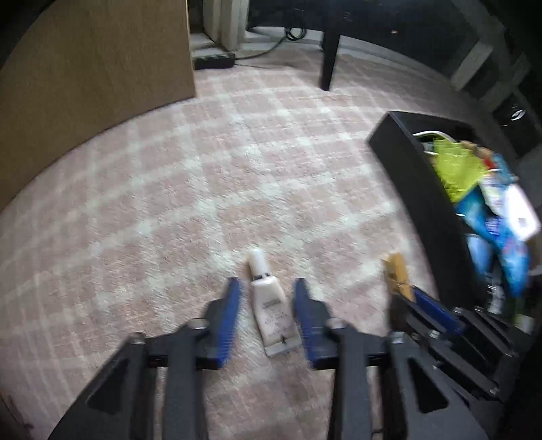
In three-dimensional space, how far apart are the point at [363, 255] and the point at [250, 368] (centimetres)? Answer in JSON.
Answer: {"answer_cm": 11.2}
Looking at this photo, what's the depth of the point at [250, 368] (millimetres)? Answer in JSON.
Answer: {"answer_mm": 110}
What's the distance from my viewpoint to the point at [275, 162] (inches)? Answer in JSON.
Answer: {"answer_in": 6.2}
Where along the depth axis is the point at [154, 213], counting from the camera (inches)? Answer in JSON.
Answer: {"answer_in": 5.2}
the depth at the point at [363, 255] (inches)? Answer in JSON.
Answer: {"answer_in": 5.7}
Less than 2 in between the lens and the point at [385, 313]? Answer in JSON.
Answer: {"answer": false}
